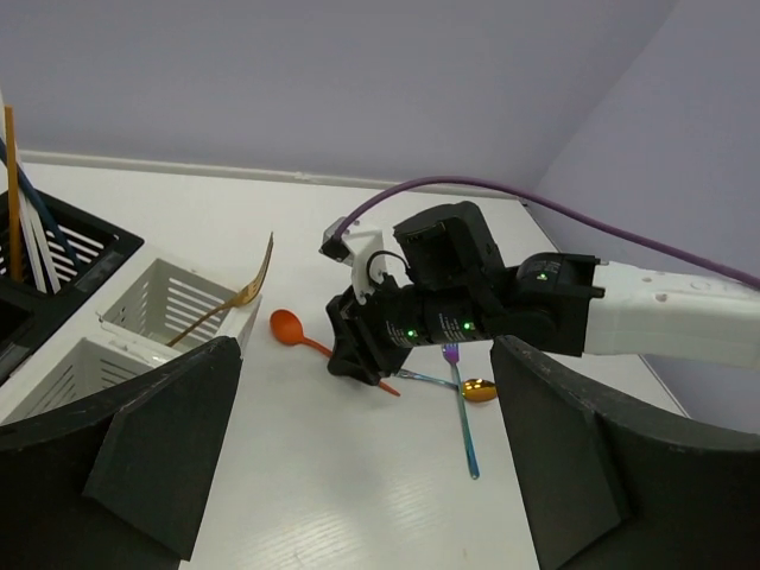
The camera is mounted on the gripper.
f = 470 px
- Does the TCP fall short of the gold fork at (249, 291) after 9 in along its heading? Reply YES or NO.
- NO
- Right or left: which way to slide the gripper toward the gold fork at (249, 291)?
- left
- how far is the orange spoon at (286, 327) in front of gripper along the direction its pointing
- ~22.0 cm
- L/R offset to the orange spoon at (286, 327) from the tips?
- left by 10.3 cm
